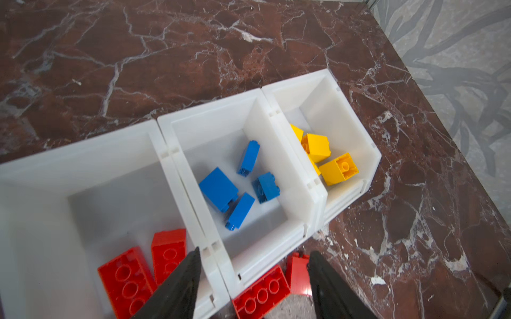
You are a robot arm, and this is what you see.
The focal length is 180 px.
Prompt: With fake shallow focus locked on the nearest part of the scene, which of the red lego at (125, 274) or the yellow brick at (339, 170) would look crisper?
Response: the red lego

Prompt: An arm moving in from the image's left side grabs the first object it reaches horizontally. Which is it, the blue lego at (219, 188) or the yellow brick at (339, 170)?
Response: the blue lego

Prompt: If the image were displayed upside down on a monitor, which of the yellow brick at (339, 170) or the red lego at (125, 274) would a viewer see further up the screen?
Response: the red lego

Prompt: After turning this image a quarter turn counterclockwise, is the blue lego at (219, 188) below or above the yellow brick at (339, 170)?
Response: below

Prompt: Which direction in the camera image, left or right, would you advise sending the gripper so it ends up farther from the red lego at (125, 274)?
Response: right

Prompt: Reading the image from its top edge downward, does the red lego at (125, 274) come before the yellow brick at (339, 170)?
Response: no

